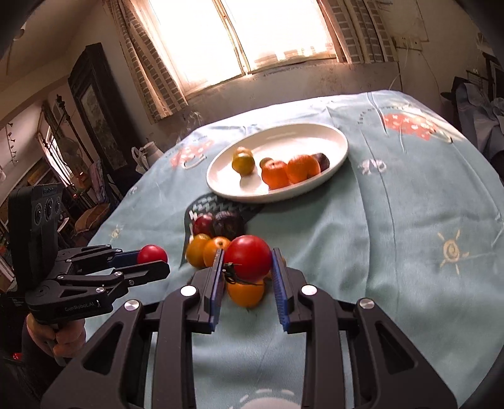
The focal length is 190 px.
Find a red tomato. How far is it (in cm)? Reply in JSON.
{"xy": [249, 254], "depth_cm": 10.5}
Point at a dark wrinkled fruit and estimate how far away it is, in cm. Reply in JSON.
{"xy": [228, 223], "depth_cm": 23.3}
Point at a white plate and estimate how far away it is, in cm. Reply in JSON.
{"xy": [282, 142], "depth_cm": 39.1}
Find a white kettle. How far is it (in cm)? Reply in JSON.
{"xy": [147, 154], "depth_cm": 102.1}
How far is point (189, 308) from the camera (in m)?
0.071
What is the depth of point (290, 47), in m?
0.790
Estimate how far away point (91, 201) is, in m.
2.297
